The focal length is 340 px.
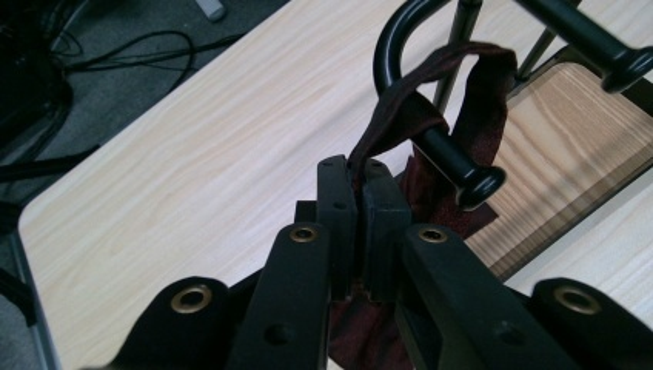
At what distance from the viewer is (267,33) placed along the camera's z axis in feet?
1.166

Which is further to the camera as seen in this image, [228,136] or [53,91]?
[53,91]

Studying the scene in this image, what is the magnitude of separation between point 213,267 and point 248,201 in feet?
0.212

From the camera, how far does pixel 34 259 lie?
1.088 feet

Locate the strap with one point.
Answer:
(487, 94)

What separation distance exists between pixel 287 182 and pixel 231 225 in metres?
0.062

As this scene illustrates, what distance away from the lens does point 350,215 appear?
8.5 centimetres

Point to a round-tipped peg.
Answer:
(462,165)

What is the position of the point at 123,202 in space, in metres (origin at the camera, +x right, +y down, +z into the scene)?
(-0.201, 0.017, 0.329)

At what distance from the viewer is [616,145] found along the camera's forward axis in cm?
24.3

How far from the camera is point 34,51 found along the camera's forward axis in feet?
4.092

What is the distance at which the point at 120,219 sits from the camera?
324 millimetres

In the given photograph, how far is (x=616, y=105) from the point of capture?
0.822 feet

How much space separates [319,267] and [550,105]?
0.275 meters

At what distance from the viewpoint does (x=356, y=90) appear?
31.2cm

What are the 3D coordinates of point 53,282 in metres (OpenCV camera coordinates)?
(-0.264, 0.094, 0.320)

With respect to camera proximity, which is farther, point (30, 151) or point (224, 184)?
point (30, 151)

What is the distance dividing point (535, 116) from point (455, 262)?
0.249 m

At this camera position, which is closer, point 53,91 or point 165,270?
point 165,270
